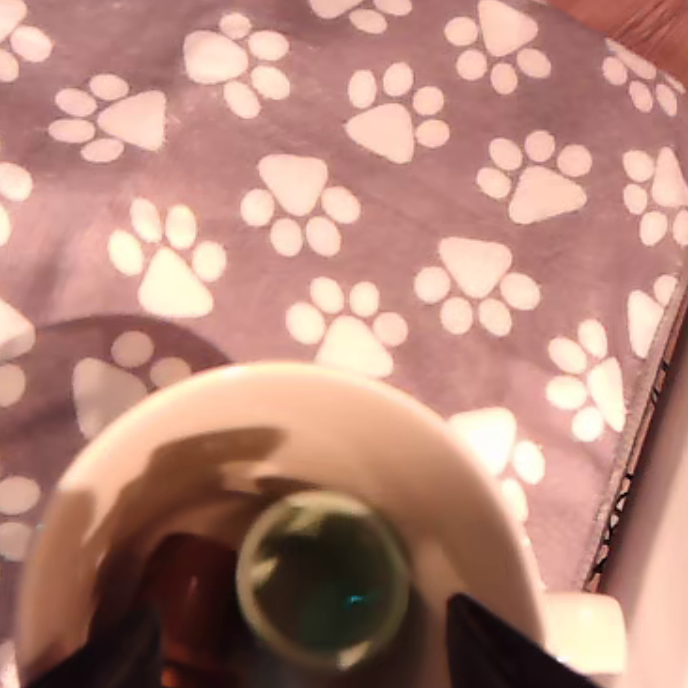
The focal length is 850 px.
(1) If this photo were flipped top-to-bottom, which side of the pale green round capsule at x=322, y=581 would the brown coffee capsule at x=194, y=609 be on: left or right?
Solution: left
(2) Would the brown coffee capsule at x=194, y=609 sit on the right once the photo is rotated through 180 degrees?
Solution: yes
